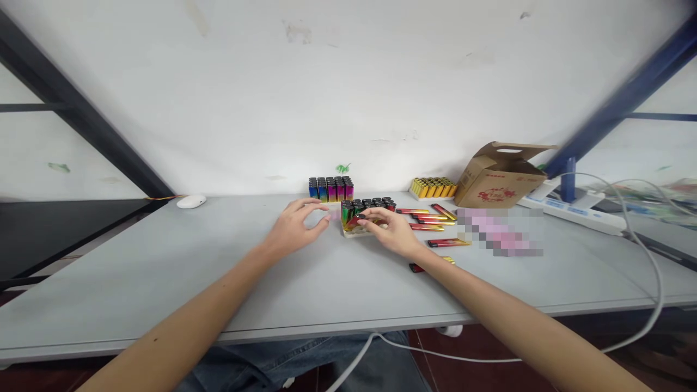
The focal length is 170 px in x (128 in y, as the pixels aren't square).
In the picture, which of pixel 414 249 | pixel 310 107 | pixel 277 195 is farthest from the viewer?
pixel 277 195

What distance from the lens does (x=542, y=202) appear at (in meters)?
0.473

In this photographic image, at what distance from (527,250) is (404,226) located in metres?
0.255

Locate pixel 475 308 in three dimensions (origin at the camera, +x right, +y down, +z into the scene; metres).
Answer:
(0.156, 0.188, 0.220)

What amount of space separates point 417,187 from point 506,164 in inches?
9.20

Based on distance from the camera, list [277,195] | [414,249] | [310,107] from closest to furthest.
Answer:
[414,249] < [310,107] < [277,195]

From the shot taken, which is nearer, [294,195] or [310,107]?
[310,107]

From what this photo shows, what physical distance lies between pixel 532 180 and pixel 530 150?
0.102 m

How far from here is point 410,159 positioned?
0.488 m

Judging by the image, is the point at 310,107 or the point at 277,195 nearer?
the point at 310,107

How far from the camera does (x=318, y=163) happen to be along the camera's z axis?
0.478m

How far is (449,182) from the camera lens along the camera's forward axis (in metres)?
0.504

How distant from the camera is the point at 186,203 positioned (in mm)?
456

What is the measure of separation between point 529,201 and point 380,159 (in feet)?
1.461

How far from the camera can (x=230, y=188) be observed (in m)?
0.516

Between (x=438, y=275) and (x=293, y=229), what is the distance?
0.232 meters

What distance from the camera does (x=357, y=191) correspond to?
0.562 meters

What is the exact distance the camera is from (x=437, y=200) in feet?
1.675

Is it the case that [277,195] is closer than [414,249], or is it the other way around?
[414,249]

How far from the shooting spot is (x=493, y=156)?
0.422 meters

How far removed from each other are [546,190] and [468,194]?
0.220 metres

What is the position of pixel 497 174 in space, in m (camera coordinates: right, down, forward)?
(0.329, -0.067, 0.392)

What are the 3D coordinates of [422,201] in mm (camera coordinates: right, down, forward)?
(202, 18, 501)
